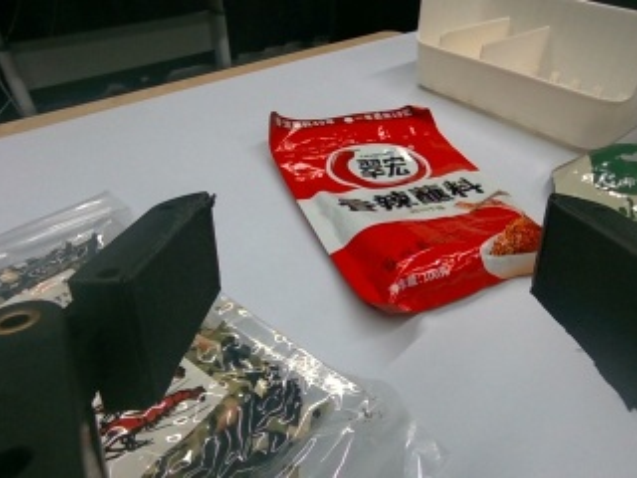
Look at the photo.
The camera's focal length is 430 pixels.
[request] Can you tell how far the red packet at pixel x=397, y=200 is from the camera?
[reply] 30.0 cm
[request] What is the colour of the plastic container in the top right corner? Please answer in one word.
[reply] White
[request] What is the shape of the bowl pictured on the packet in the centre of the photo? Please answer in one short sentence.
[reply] The pictured bowl is rounded.
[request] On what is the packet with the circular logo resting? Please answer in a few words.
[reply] On a white tabletop
